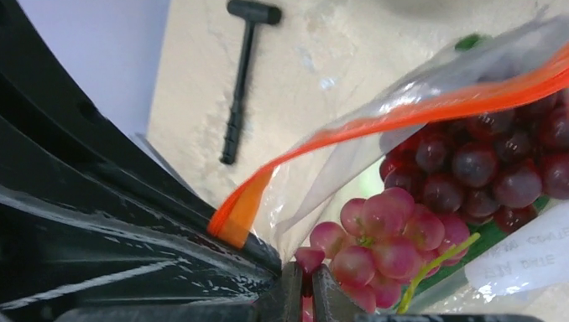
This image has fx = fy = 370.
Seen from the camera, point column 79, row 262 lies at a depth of 116 millimeters.
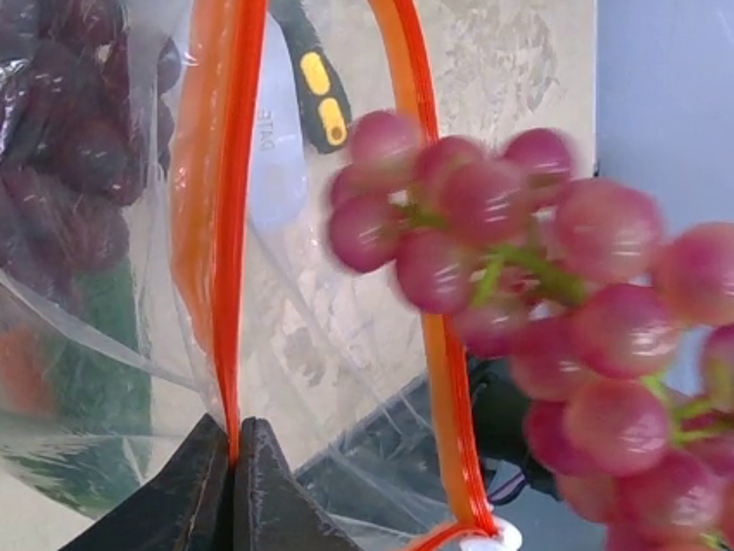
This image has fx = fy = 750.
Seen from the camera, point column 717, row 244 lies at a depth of 145 millimeters.
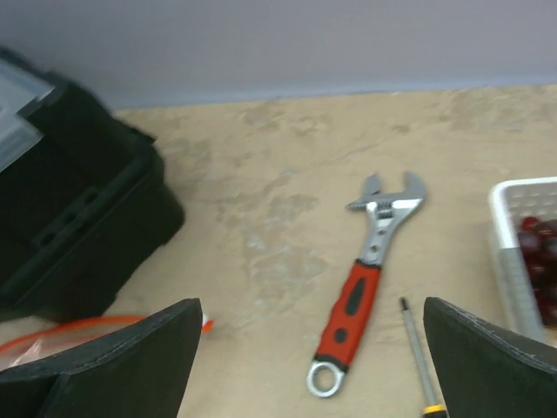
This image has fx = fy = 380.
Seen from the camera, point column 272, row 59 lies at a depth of 537 millimeters.
